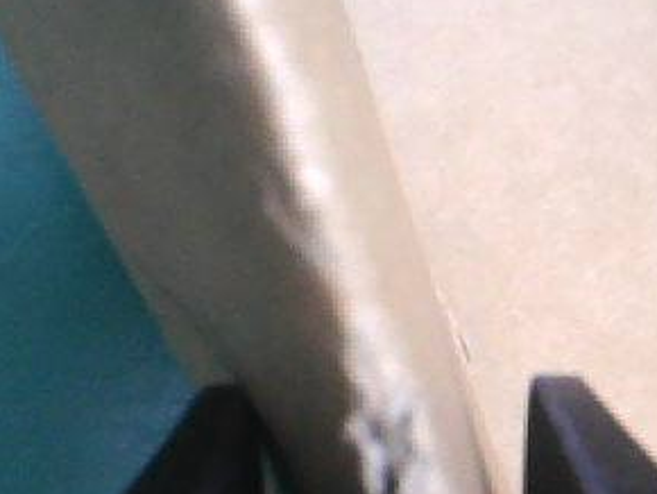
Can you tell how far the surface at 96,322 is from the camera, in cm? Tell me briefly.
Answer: The range from the camera to the surface at 96,322 is 25.1 cm.
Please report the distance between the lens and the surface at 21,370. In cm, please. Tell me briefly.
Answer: The depth of the surface at 21,370 is 24.9 cm.
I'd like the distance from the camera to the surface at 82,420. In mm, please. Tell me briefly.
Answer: The camera sees the surface at 82,420 at a depth of 253 mm.
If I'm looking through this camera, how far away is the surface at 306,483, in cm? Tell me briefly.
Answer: The distance between the lens and the surface at 306,483 is 11.1 cm.
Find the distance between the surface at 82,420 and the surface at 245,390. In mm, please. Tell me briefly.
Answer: The surface at 82,420 and the surface at 245,390 sit about 146 mm from each other.
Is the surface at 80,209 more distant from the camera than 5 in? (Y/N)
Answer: Y
